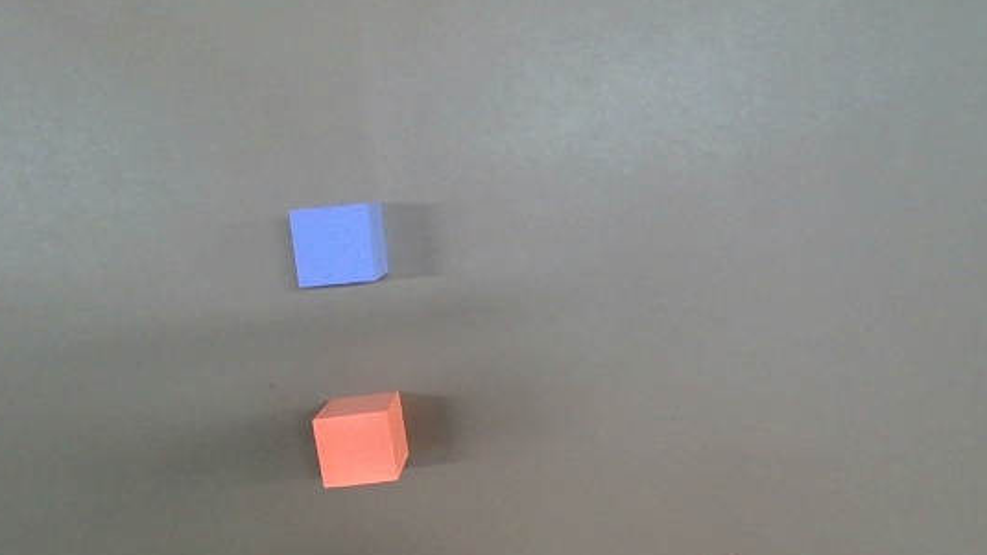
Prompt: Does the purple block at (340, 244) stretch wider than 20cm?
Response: no

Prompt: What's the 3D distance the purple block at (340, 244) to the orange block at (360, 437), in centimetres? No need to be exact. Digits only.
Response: 16

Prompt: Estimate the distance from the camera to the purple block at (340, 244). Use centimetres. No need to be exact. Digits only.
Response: 55

